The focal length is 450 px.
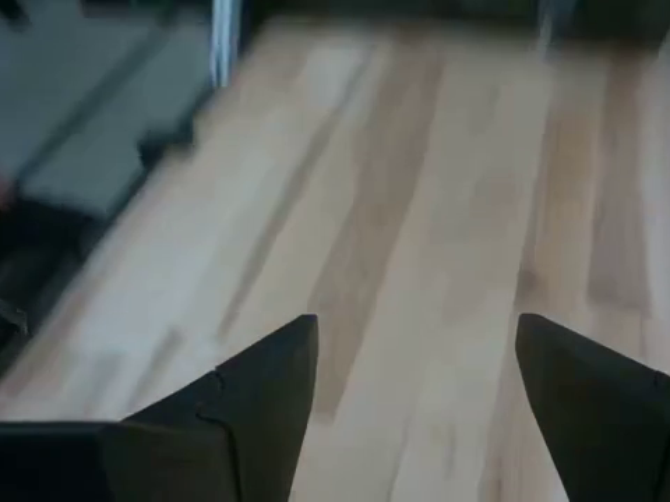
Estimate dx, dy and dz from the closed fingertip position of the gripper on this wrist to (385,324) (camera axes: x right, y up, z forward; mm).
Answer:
(14, -29, 188)

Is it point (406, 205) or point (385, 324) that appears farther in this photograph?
point (406, 205)

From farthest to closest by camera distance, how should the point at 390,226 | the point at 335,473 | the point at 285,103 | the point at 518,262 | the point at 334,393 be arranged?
the point at 285,103
the point at 390,226
the point at 518,262
the point at 334,393
the point at 335,473

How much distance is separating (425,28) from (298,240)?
11.44 inches

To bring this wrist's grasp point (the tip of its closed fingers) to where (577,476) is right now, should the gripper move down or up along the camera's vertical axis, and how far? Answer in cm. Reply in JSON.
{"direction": "down", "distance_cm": 2.1}

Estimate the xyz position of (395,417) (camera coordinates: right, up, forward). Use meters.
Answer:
(0.036, -0.097, 0.261)

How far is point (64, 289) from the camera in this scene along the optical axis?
0.36m

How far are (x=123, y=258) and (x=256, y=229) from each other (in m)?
0.11

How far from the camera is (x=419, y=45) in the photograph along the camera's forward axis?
1.514 ft

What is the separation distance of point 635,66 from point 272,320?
389mm

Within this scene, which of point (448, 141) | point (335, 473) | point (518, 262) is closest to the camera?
point (335, 473)

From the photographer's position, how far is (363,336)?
293mm

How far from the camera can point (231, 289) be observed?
33.4 cm

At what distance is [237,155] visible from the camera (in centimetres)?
41.4

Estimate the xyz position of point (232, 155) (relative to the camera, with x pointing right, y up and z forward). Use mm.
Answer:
(-91, 86, 416)

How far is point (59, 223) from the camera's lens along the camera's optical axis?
0.40 meters

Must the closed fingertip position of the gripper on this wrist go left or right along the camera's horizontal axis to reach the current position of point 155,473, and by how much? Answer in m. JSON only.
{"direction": "left", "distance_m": 0.037}

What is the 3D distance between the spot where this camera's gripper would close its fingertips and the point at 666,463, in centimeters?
5.8

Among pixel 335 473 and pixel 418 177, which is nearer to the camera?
pixel 335 473

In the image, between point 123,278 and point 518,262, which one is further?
point 123,278

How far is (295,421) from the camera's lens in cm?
8.6

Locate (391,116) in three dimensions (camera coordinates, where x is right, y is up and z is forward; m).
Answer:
(0.052, 0.122, 0.408)

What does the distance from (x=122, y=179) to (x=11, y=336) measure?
0.524 feet

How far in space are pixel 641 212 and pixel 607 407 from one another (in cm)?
29.9

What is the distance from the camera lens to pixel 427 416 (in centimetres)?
25.8

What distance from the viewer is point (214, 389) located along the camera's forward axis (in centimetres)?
6.9

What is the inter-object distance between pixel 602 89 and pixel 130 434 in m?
0.45
